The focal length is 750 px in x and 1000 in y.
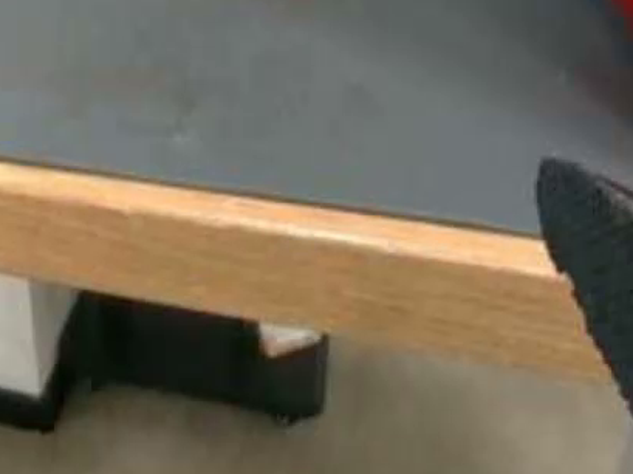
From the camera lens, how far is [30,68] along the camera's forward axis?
0.276m

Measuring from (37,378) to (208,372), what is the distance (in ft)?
0.912

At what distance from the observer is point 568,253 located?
128 millimetres

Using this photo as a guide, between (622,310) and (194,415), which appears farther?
(194,415)

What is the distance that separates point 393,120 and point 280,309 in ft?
0.220

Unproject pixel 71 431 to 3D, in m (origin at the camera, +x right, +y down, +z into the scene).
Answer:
(-0.394, 0.238, 1.185)

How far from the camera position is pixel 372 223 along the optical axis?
240mm

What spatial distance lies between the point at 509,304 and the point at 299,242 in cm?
6.3

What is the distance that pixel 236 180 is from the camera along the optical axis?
24.3 cm

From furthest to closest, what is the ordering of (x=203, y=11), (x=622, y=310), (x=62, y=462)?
(x=62, y=462), (x=203, y=11), (x=622, y=310)

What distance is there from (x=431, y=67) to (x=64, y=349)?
1.050m

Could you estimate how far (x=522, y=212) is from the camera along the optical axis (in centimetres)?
24.6

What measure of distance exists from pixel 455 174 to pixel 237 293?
0.248 ft

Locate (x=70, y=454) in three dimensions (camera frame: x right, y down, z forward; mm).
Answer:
(-385, 259, 1152)

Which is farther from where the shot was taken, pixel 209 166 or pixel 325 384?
pixel 325 384

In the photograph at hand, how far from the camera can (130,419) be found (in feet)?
3.977

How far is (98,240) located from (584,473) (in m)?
1.135

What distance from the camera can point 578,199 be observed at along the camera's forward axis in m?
0.125

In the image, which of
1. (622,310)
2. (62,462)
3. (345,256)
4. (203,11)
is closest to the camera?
(622,310)

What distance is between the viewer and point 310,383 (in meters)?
1.219

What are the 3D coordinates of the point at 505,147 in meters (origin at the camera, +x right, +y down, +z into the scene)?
(0.062, -0.023, 0.269)

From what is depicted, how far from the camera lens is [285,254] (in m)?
0.239
